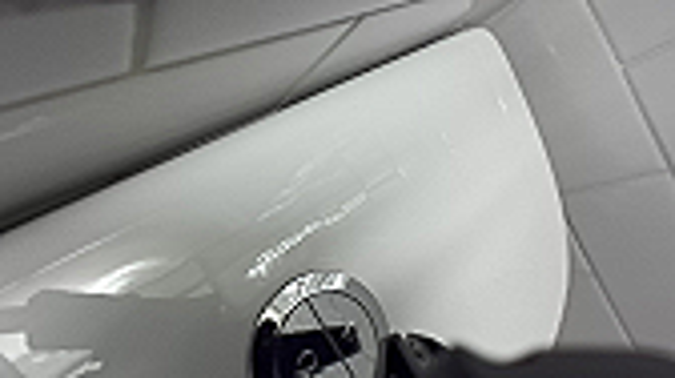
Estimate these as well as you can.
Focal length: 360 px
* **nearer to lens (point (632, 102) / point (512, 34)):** Point (632, 102).
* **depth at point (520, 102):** 26.2 centimeters.
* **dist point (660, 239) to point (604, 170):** 6.2 centimeters.
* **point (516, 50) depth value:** 29.8 centimeters.
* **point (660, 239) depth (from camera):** 26.4 centimeters.
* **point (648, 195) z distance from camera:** 26.1 centimeters.
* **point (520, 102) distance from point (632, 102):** 7.5 centimeters.
